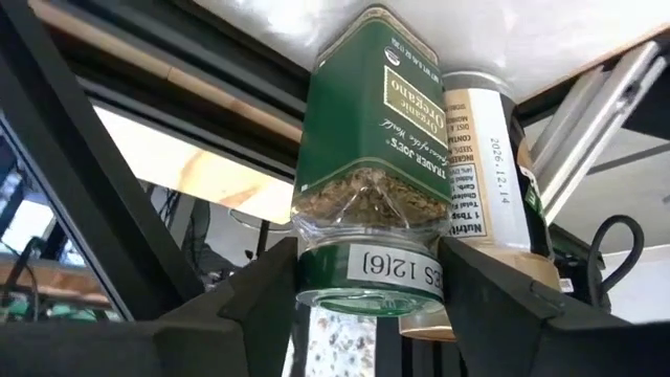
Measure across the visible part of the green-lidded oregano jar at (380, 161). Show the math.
Physical size: about 5.2 cm
Endpoints: (300, 154), (447, 167)
Apparent size = sqrt((447 - 300)^2 + (167 - 154)^2) = 148 px
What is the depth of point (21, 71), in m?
0.095
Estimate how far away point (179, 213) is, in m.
1.099
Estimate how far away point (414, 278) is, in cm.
9.1
